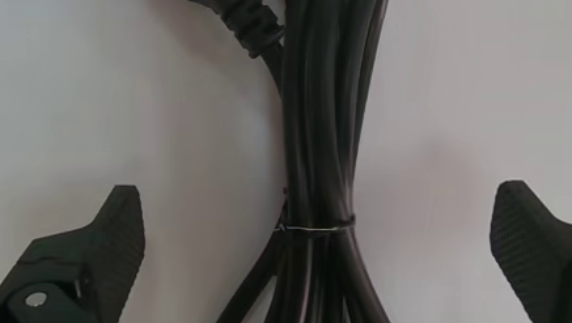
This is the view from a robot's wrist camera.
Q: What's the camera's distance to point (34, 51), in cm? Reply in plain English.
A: From the viewpoint of this photo, point (34, 51) is 15.9 centimeters away.
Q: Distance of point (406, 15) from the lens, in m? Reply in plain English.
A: Looking through the camera, point (406, 15) is about 0.189 meters away.
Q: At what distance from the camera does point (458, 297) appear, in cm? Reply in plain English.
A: The camera sees point (458, 297) at a depth of 18.8 centimeters.
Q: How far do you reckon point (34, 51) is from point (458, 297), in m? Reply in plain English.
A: The vector from point (34, 51) to point (458, 297) has a length of 0.151 meters.
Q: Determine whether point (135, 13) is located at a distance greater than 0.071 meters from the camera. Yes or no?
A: yes
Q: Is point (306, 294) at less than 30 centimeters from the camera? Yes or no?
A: yes
